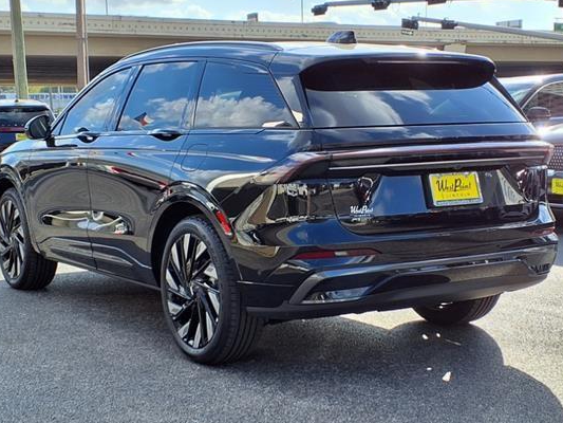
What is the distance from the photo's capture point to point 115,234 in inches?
202

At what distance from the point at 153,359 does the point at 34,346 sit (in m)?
0.82

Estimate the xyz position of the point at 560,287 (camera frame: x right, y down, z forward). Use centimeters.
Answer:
(214, 58, 624)

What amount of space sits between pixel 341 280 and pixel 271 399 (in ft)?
2.18

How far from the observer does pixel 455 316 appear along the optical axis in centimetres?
504

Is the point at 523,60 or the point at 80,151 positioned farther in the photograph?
the point at 523,60

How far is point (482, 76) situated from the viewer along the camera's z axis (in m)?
4.55

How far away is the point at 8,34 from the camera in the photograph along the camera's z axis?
4553cm

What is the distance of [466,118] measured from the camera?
4.20 m

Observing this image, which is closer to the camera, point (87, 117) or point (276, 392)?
point (276, 392)

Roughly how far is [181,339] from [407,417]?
1.47m

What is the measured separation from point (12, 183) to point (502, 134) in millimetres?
4087

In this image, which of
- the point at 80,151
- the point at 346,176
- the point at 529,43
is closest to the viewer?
the point at 346,176

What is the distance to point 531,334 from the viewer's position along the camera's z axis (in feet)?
16.0

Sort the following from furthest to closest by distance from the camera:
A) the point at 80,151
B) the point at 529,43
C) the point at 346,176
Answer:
the point at 529,43 > the point at 80,151 > the point at 346,176

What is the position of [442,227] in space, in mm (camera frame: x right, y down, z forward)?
(776, 79, 3938)

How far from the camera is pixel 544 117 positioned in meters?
9.33

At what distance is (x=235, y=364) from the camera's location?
14.3 feet

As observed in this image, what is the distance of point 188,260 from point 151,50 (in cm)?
173

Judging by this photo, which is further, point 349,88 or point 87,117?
point 87,117

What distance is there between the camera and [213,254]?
4.13 meters

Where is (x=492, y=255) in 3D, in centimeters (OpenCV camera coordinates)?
(106, 22, 410)

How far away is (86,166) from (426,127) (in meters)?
2.46
